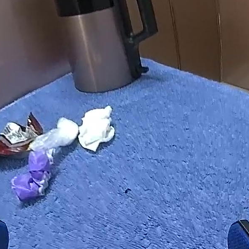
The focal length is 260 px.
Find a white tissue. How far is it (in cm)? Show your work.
Pixel: (96, 127)
Edges: (78, 131), (113, 126)
Size in the image = √((113 − 78)² + (131 − 126)²) = 35 px
Real size ≈ 5.3 cm
Depth = focal length × real size / size in the image = 260 × 5.3 / 35 = 39.4 cm
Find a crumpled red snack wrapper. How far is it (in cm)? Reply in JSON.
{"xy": [14, 140], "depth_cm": 41.9}
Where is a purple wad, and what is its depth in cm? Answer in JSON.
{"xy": [32, 178], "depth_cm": 32.0}
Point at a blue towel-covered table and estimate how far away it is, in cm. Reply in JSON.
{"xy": [154, 218], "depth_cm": 26.8}
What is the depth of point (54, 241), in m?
0.269
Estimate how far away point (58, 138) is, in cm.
36.5
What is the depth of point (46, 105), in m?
0.523
